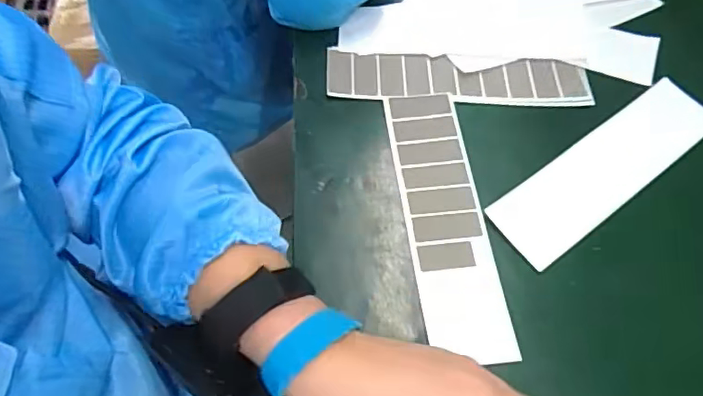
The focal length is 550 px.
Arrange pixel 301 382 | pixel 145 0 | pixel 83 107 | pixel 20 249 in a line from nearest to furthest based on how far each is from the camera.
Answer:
pixel 20 249
pixel 301 382
pixel 83 107
pixel 145 0

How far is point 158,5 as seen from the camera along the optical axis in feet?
2.134

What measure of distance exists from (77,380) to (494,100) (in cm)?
36.0

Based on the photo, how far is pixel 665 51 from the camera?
1.581ft

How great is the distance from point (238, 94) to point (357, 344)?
23.55 inches

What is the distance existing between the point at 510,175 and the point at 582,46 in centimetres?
15.7

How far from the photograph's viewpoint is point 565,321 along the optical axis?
374 millimetres

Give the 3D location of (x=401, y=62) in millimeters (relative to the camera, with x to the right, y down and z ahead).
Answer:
(44, -117, 475)

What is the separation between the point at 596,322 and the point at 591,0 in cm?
30.7

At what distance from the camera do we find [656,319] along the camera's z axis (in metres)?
0.366

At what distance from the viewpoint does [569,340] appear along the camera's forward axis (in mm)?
373

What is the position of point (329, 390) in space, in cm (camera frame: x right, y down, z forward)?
(-1.1, 9.5, 27.0)

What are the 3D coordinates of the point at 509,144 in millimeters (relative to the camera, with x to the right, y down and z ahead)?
(125, -42, 434)

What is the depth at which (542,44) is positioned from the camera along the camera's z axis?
0.481 meters

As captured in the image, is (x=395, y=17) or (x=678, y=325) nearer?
(x=678, y=325)

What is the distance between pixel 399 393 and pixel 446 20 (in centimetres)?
34.3

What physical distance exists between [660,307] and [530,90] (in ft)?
0.649

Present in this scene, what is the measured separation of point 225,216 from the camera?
310 mm

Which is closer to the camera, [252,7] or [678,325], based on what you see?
[678,325]

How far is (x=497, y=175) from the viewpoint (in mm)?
417

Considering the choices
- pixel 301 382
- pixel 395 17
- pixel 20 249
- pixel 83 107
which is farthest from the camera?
pixel 395 17

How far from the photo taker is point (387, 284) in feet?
1.228

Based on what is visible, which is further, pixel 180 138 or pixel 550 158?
pixel 550 158
